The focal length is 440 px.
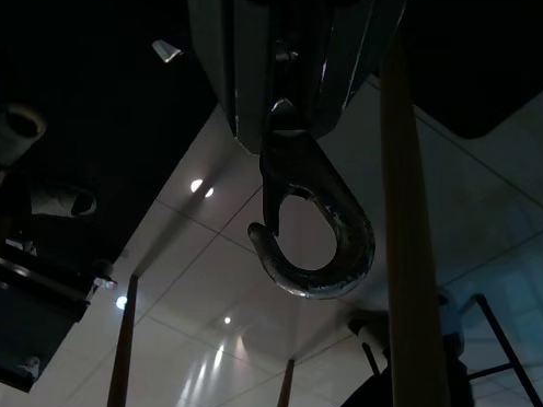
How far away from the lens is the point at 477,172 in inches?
38.47

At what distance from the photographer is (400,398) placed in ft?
1.373

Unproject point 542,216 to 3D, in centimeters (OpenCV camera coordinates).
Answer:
(60.3, 2.8, 103.4)

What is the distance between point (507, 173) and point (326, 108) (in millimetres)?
1014

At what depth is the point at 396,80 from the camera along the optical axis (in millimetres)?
625

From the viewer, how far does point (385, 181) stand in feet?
1.802

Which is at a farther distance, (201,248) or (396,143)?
(201,248)

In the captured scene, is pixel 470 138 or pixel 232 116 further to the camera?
pixel 470 138

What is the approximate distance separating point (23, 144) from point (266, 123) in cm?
112.8

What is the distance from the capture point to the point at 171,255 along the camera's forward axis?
1.316 m

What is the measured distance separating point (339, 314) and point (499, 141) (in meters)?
0.715

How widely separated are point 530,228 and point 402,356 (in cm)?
78.9

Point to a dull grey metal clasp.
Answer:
(312, 221)

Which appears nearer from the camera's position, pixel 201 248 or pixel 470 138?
pixel 470 138

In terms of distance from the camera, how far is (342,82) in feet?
0.251

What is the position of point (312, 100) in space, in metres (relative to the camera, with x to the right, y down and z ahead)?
(0.007, -0.019, 0.080)

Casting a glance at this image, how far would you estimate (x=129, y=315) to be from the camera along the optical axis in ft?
4.286

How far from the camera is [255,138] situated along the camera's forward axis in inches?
3.48
